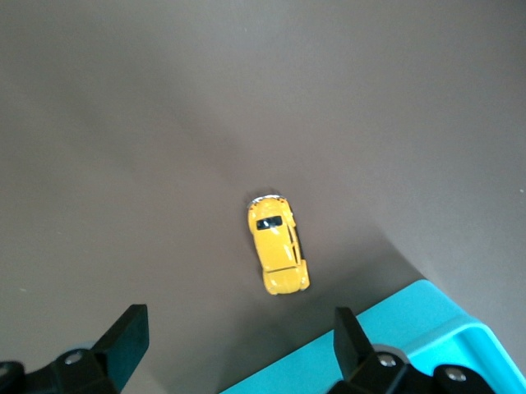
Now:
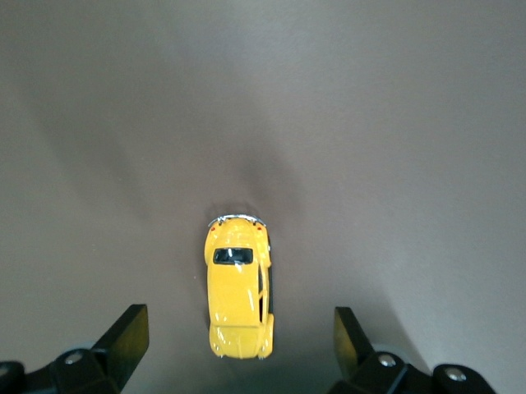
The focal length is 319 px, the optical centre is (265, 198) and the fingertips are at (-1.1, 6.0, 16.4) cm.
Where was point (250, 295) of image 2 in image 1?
[286, 248]
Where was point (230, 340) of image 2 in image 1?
[279, 283]
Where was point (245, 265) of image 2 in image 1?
[277, 227]
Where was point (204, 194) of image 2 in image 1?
[239, 187]
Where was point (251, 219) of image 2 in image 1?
[276, 197]
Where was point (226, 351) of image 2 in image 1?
[278, 290]
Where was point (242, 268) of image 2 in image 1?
[276, 230]
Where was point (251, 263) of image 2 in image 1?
[281, 225]
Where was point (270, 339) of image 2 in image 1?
[306, 276]
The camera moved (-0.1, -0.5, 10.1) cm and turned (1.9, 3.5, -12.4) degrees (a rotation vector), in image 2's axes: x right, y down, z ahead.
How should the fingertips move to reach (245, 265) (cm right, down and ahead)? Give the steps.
In image 1: (277, 227)
Lens distortion: small
Without the rotation = (277, 227) rotated by (-1.9, -3.5, 12.4) degrees = (250, 237)
Shift in y = 237 - 265 = -28 px
Pixels from centre = 237 - 198 = 39 px
Depth = (focal length · move down - pixels from centre · move ahead) / shift = (319 · (-0.5) - 39 · 10.1) / (-28) = (-159.5 - 393.9) / (-28) = -553.4 / (-28) = 19.8 cm
Right of the camera = (x - centre x) · depth / focal length = (245 - 265) · 19.8 / 319 = -1.2 cm
Down from the camera = (y - centre y) · depth / focal length = (265 - 198) · 19.8 / 319 = 4.2 cm
From the fingertips = (right, down, depth) - fingertips = (-1.2, 4.2, 19.8) - (-1.1, 6.0, 16.4) = (-0.1, -1.8, 3.4) cm
If I closed now, would that point be between the fingertips? no
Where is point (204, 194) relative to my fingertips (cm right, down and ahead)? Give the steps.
In image 1: (239, 187)
Lens distortion: small
Without the rotation = (239, 187) rotated by (-1.9, -3.5, 12.4) degrees = (221, 190)
Shift in x = 221 - 204 = 17 px
Pixels from centre = 221 - 265 = -44 px
Depth = (focal length · move right - pixels from centre · move ahead) / shift = (319 · (-0.1) - (-44) · 10.1) / 17 = (-31.9 - (-444.4)) / 17 = 412.5 / 17 = 24.3 cm
Right of the camera = (x - centre x) · depth / focal length = (204 - 265) · 24.3 / 319 = -4.6 cm
Down from the camera = (y - centre y) · depth / focal length = (194 - 198) · 24.3 / 319 = -0.3 cm
From the fingertips = (right, down, depth) - fingertips = (-4.6, -0.3, 24.3) - (-1.1, 6.0, 16.4) = (-3.5, -6.3, 7.9) cm
If I closed now, would that point be between the fingertips? no
